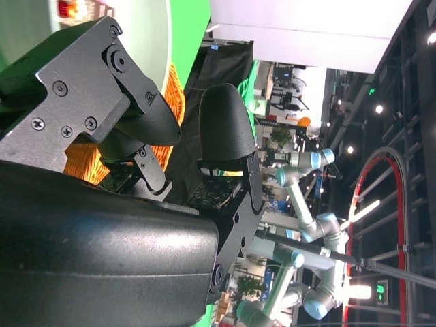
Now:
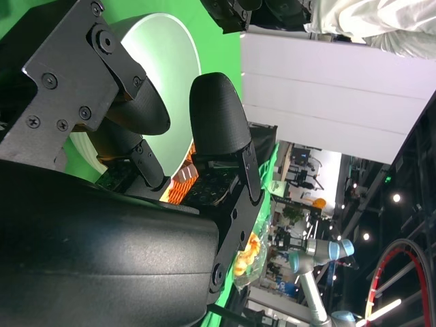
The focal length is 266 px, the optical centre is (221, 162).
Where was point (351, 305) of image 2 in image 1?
[337, 211]
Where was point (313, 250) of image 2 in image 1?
[296, 162]
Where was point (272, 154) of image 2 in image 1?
[250, 73]
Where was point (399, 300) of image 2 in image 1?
[378, 201]
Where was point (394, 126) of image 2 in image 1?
[377, 31]
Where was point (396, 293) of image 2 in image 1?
[375, 195]
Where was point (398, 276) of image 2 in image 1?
[378, 181]
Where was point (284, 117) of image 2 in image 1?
[261, 32]
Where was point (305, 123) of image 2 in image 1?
[285, 39]
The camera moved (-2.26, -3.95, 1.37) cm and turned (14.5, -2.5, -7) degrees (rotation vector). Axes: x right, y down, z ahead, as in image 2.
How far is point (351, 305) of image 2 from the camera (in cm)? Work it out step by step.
Same point in image 1: (337, 211)
Lens distortion: small
Without the rotation = (337, 211) rotated by (-14.5, 2.5, 7) degrees = (351, 304)
Disparity in y = 304 − 305 = -1 px, too small to triangulate
Depth ≈ 546.8 cm
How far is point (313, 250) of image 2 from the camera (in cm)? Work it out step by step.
Same point in image 1: (296, 162)
Lens distortion: small
Without the rotation = (296, 162) rotated by (-14.5, 2.5, 7) degrees = (307, 242)
Disparity in y = 242 − 250 = -8 px, too small to triangulate
Depth ≈ 119.2 cm
